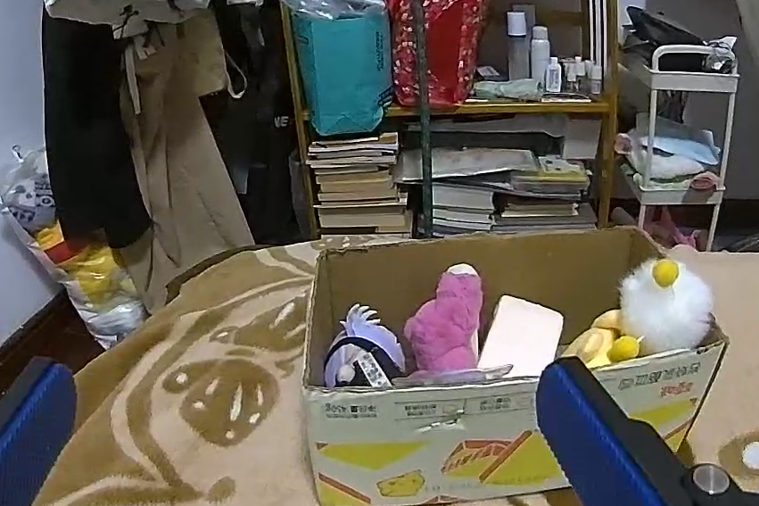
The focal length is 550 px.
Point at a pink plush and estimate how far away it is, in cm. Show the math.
Location: (441, 335)
Edges: (412, 316), (479, 322)
Apparent size = sqrt((479 - 412)^2 + (322 - 316)^2) = 67 px
Actual size ≈ 4.4 cm
Depth = focal length * actual size / apparent size = 550 * 4.4 / 67 = 36.1 cm
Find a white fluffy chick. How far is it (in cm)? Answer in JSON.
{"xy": [664, 299], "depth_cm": 26.3}
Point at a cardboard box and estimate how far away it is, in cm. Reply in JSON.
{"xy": [411, 444], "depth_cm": 27.5}
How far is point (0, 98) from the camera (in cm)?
106.8
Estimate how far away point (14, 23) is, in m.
1.081
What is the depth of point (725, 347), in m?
0.239
